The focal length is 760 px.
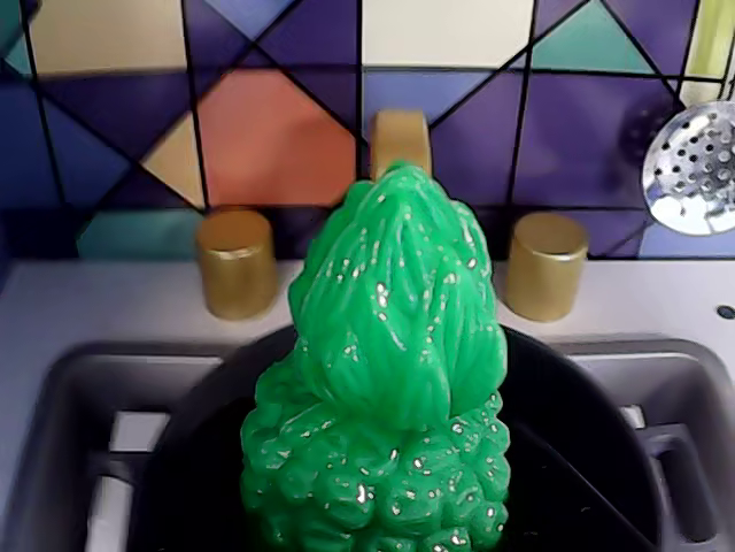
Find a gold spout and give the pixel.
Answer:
[401, 138]

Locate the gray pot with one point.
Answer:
[586,442]

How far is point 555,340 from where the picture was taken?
248mm

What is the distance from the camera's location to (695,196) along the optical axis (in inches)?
9.89

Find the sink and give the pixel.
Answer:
[57, 427]

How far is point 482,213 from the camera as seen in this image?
276 millimetres

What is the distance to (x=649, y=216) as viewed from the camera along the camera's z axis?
0.280 m

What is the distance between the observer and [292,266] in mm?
280

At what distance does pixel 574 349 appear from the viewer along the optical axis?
0.242 metres

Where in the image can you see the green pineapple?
[385, 397]
